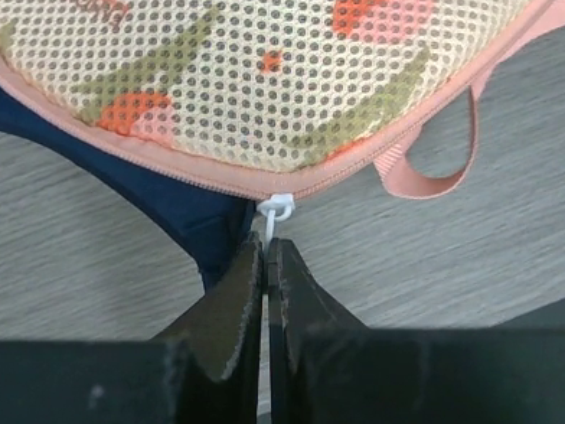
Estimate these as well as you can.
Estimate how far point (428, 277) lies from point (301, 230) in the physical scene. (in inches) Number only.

2.3

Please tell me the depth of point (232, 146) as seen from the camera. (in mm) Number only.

134

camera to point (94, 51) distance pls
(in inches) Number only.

5.3

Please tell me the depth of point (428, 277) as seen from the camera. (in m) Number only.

0.246

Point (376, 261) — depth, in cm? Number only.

24.4

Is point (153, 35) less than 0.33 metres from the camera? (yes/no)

yes

